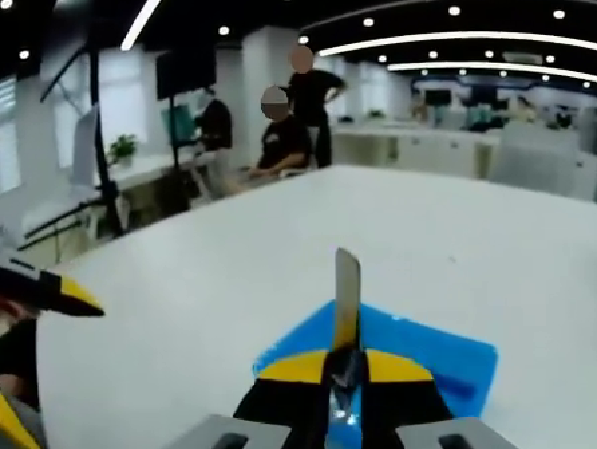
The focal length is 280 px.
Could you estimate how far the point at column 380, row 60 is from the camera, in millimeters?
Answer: Around 4584 mm.
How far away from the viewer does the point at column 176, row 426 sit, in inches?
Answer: Around 7.6 in.
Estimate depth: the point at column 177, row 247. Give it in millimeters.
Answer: Around 562 mm.
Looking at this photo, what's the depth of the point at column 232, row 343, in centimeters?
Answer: Around 30.1 cm.
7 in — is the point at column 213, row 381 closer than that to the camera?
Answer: No.
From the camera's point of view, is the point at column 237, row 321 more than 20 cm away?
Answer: Yes.
